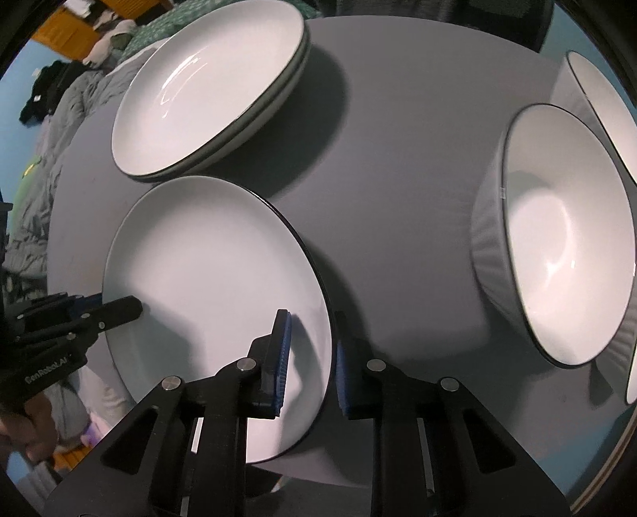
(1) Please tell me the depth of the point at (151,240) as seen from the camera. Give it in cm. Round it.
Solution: About 14 centimeters
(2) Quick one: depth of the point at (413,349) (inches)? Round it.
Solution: About 5 inches
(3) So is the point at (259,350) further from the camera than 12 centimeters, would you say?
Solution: Nope
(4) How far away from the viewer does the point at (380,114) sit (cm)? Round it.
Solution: About 13 centimeters
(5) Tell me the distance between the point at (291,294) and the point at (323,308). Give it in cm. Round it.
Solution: About 2 centimeters
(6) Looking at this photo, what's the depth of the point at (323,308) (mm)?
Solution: About 109 millimeters
